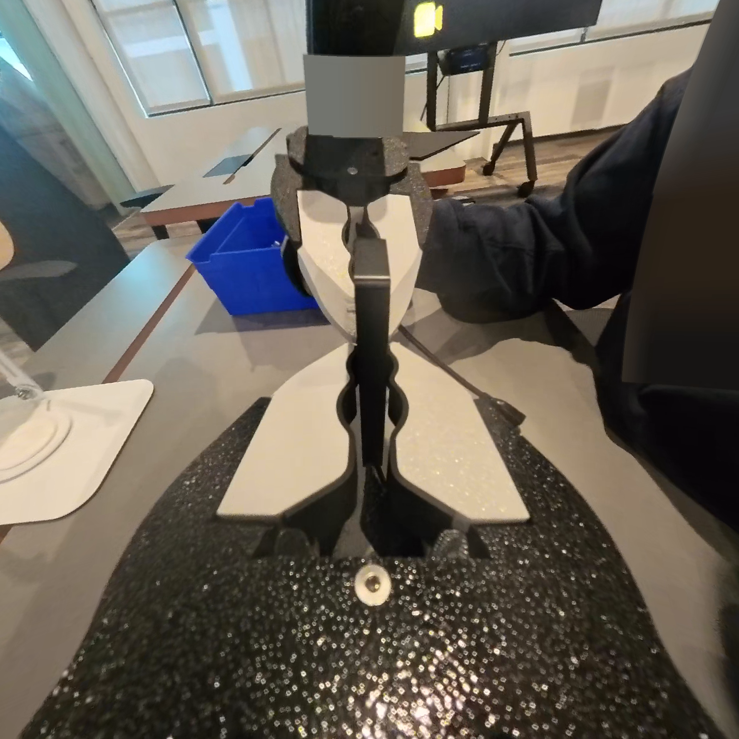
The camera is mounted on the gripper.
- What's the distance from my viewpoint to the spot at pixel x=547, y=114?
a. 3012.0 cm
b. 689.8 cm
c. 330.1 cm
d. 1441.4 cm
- c
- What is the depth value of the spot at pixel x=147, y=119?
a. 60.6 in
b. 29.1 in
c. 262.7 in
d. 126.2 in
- d
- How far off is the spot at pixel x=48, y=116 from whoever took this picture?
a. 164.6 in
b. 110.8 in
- b
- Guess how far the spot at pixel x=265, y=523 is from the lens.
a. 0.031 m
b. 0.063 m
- b
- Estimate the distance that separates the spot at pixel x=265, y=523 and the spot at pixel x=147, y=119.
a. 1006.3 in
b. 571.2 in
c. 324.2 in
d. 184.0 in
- d
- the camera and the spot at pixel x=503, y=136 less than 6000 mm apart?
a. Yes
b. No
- a
